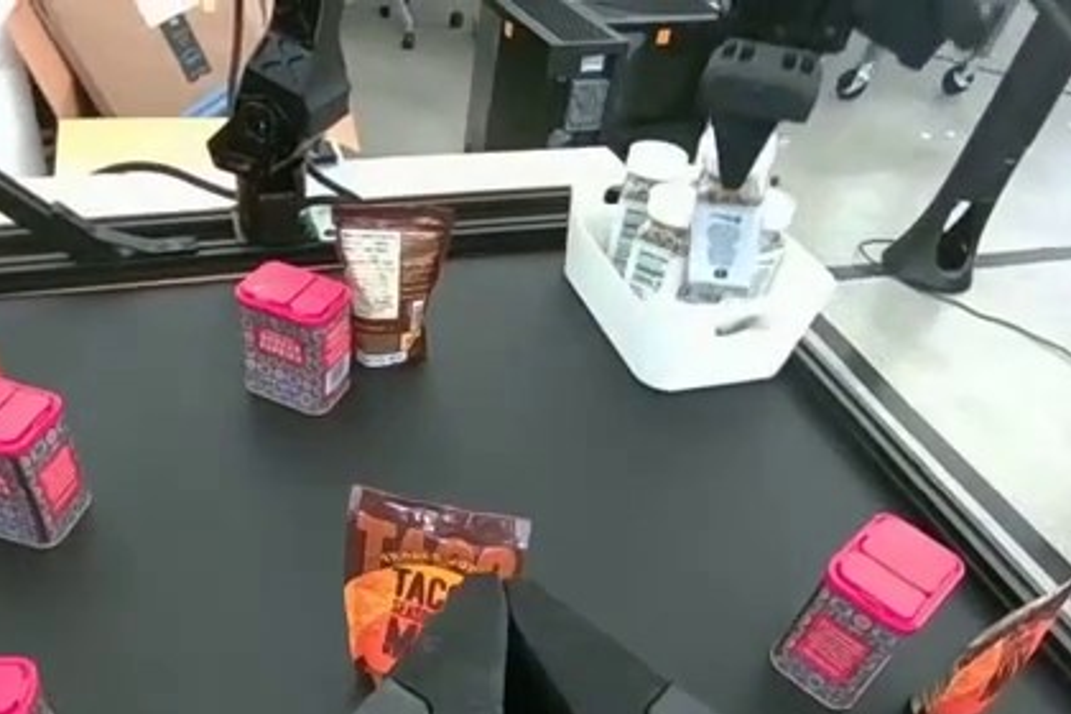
Question: width of the pink box at 297,302 more than 4 cm?
a) No
b) Yes
Answer: b

Question: The orange-brown sachet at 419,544 is where the pink tin at 891,582 has to end up. Which way does it move, left or right?
a) left
b) right
Answer: a

Question: To reach the pink tin at 891,582, which way would the pink box at 297,302 need to slide across the image, right or left?
a) right
b) left
Answer: a

Question: With the pink box at 297,302 as the fixed target, is the orange-brown sachet moved down or up in the image?
a) down
b) up
Answer: b

Question: Toward the pink box at 297,302, does the pink tin at 891,582 need to move up or down in the image?
a) down
b) up
Answer: b

